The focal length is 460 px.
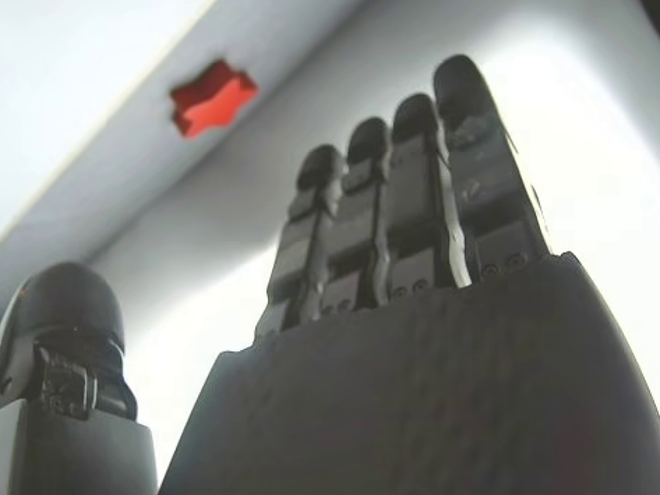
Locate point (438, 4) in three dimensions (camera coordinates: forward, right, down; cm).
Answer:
(32.5, 7.7, -17.2)

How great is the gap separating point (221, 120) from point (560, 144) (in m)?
0.244

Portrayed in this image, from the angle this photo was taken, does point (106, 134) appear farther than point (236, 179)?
No

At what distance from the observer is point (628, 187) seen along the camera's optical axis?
1.108 feet

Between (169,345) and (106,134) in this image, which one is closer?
(106,134)

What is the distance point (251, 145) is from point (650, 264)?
1.063 feet

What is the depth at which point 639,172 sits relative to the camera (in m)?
0.333

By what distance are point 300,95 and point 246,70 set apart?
6.7cm

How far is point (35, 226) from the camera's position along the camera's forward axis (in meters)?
0.311

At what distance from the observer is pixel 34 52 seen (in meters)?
0.172

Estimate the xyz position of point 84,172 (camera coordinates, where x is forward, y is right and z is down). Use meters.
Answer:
(0.287, -0.156, -0.048)

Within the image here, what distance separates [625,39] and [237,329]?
0.385 metres

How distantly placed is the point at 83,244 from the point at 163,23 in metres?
0.263

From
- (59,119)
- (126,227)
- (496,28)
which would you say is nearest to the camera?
(59,119)

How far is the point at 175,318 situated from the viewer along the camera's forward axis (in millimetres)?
449

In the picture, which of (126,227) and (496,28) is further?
(126,227)

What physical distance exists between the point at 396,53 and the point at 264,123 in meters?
0.118

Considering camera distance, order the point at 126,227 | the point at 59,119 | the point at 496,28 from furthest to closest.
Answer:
the point at 126,227 > the point at 496,28 > the point at 59,119

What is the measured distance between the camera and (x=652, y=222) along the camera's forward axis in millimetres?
341

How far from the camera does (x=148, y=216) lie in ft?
1.412

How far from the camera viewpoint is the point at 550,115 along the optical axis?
333mm

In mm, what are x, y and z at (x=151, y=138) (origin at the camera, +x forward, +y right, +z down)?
(306, -121, -74)

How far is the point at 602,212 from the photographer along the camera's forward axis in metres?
0.346
